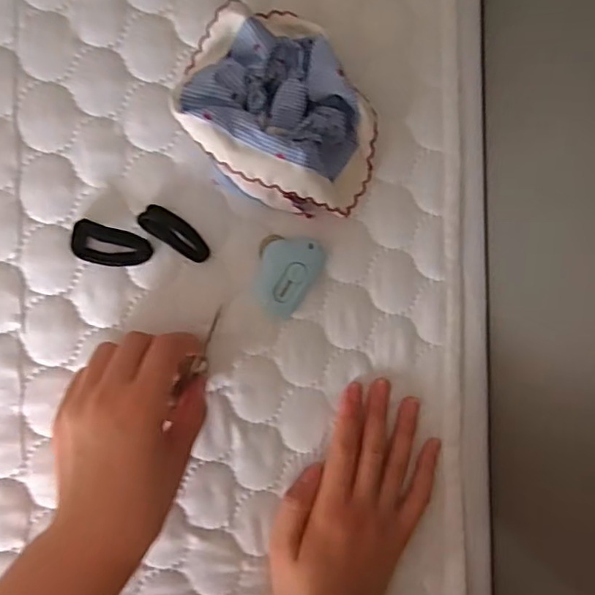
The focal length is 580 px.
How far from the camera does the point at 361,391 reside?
38.9cm

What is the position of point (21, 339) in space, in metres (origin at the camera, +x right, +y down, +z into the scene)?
(-0.169, 0.025, 0.349)

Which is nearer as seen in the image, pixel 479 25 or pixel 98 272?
pixel 98 272

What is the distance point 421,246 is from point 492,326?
7.6 cm

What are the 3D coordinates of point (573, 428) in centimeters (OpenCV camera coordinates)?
(15.5, 7.3, 33.4)

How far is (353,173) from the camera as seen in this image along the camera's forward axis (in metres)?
0.367

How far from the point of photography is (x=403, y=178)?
1.265 feet

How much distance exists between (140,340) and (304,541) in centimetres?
15.9

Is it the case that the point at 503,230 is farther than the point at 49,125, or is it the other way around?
the point at 503,230

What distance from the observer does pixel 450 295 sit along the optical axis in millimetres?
394

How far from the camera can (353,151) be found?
0.367 m

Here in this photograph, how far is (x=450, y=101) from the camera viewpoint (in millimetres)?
388

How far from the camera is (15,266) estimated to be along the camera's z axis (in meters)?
0.347

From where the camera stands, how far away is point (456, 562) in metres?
0.401

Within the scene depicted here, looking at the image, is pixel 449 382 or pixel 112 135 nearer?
pixel 112 135

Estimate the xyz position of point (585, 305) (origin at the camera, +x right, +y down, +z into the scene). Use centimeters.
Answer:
(16.0, 0.4, 32.7)

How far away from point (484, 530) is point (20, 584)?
0.291m

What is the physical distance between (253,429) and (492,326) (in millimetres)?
177

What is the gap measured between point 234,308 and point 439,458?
6.89 inches

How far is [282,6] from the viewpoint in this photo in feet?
1.193

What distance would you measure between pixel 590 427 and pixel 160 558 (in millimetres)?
266
